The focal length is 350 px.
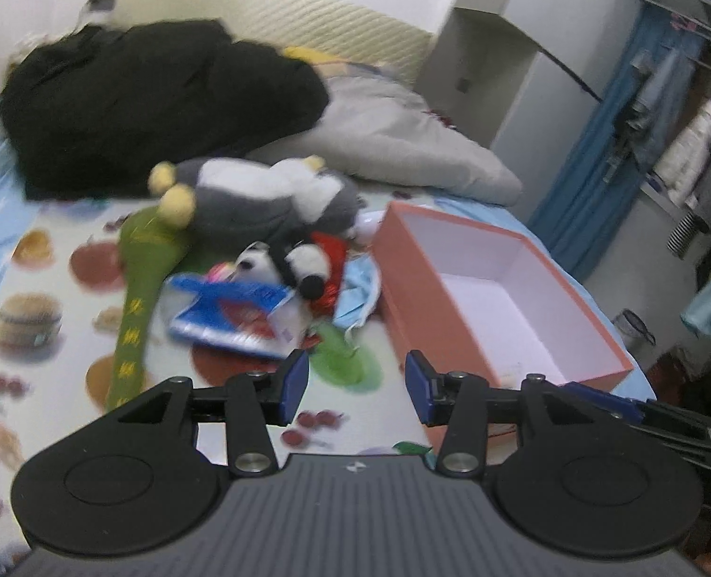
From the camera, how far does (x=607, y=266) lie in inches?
78.51

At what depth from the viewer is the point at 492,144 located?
185.1cm

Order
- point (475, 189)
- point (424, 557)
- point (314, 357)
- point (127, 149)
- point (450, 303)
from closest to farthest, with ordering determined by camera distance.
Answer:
point (424, 557)
point (450, 303)
point (314, 357)
point (127, 149)
point (475, 189)

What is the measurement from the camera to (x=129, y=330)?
28.7 centimetres

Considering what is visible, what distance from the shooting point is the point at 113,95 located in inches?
16.01

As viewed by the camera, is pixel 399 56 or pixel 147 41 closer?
pixel 147 41

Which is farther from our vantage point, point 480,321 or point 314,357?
point 480,321

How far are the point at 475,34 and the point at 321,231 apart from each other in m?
2.081

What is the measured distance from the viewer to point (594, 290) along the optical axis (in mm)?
2091

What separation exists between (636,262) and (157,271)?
2.530 m

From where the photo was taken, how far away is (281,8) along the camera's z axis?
137.7cm

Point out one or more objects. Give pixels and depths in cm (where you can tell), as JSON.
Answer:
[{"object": "small panda plush", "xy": [293, 268], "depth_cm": 38.7}, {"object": "blue mask", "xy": [359, 291], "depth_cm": 47.7}, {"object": "black coat", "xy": [147, 103], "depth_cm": 44.3}, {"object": "open salmon box", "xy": [500, 301], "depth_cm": 63.0}, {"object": "grey duvet", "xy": [396, 136]}, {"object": "green soft toy", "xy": [142, 282], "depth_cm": 33.2}]

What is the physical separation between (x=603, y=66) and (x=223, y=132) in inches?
95.94

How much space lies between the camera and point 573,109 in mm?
1775

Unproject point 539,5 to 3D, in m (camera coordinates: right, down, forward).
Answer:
(0.977, -1.486, 1.205)

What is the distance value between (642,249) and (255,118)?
93.87 inches

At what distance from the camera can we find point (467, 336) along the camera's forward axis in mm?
325

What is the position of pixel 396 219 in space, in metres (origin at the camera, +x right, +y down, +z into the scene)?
(0.057, -0.097, 0.486)
